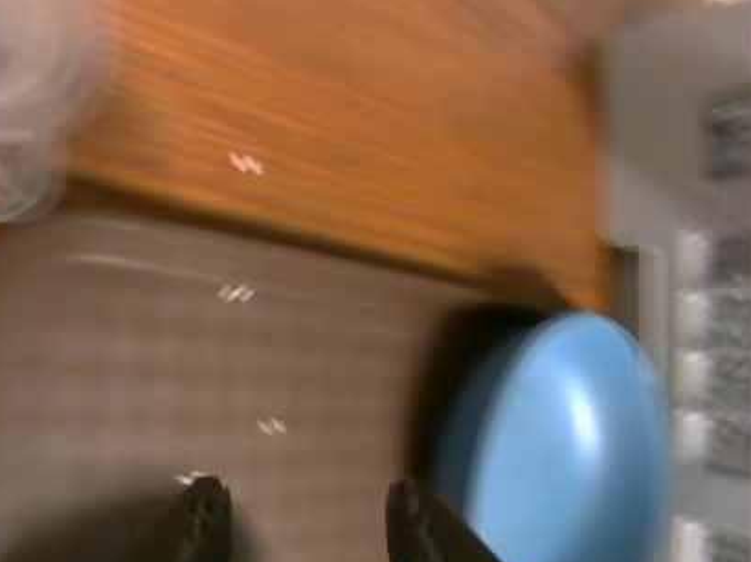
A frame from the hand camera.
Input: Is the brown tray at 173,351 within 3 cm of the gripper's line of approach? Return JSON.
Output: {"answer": false}
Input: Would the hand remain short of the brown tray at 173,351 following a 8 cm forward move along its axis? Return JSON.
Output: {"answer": true}
